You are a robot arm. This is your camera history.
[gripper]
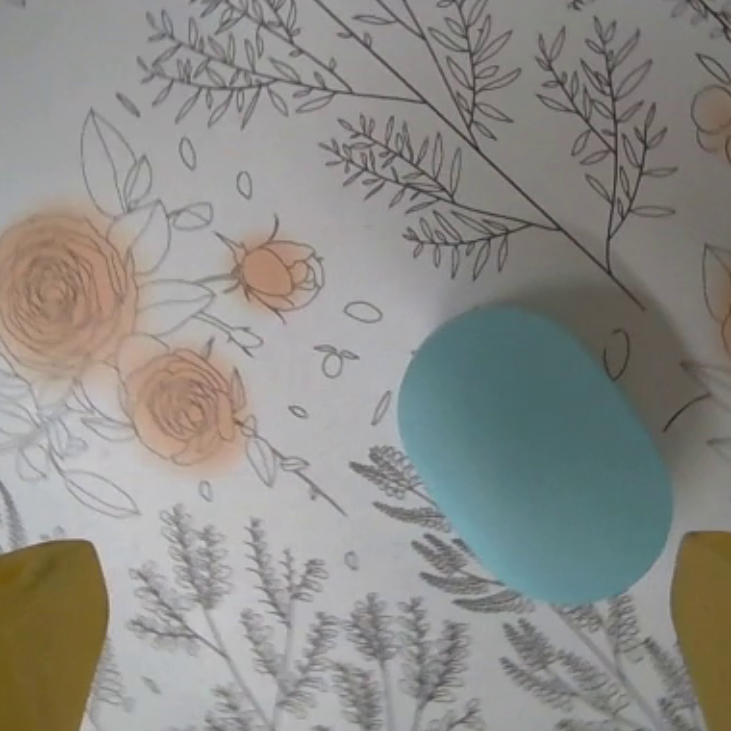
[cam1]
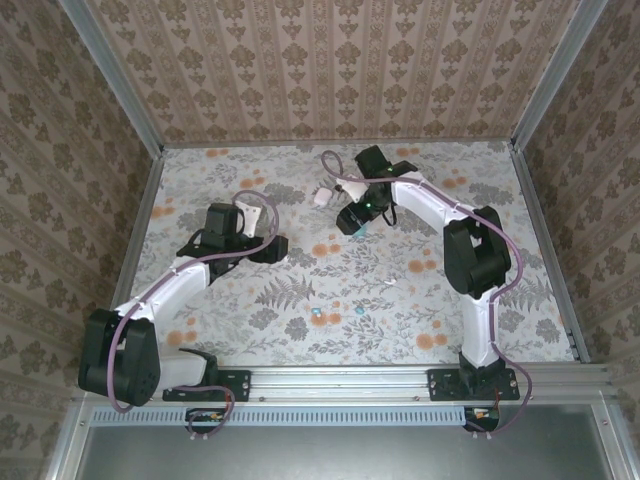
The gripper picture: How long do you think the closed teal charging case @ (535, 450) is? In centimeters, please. 5.9 cm
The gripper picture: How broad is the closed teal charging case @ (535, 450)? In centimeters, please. 4.1 cm
